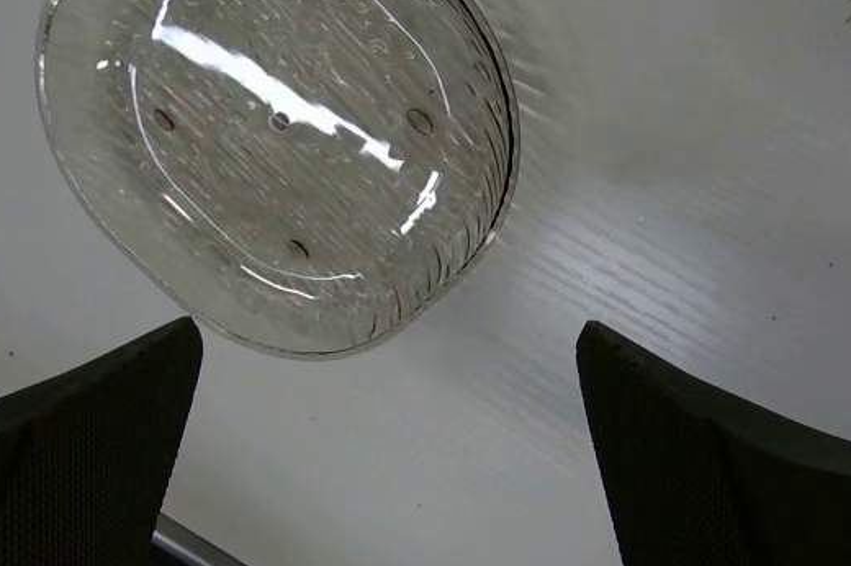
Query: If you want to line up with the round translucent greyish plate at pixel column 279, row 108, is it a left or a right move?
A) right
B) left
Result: B
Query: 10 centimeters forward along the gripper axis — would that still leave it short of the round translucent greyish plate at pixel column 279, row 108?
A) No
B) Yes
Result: A
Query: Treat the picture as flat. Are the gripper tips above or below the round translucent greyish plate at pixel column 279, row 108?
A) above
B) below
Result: B
